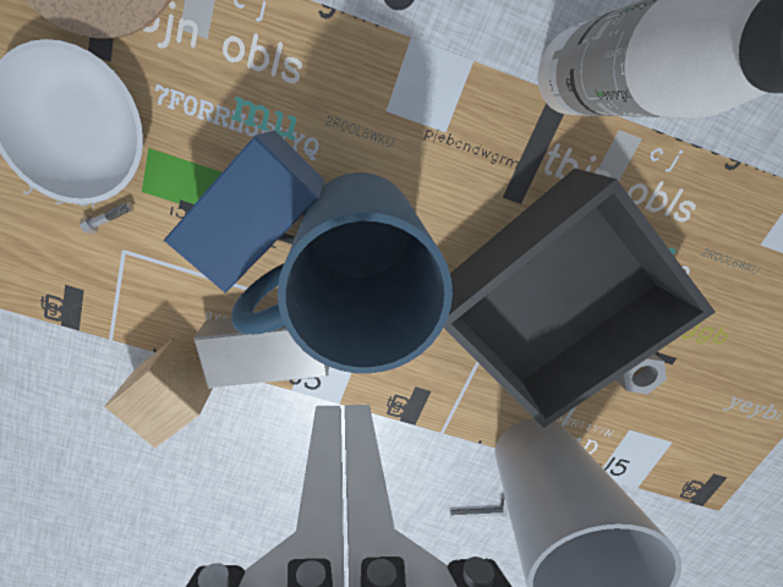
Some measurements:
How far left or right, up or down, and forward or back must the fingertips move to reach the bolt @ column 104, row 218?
13.9 cm to the left / 2.0 cm up / 17.1 cm forward
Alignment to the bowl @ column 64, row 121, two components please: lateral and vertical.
15.3 cm to the left / 7.3 cm up
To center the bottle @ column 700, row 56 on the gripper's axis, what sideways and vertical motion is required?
11.0 cm to the right / 9.4 cm up
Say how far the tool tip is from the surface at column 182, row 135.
20.9 cm
